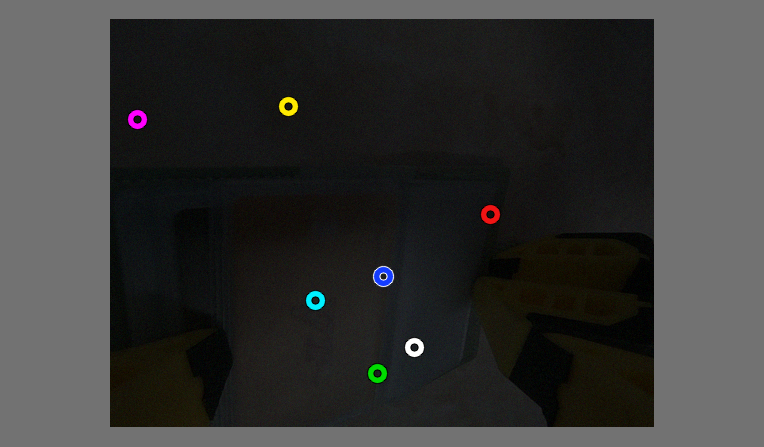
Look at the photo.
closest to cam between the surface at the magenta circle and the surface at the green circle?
The surface at the magenta circle.
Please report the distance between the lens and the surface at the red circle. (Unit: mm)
159 mm.
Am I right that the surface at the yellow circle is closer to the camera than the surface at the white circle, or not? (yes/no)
Yes.
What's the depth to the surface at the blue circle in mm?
128 mm.
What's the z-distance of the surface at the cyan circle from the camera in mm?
113 mm.
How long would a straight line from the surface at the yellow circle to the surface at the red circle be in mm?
105 mm.
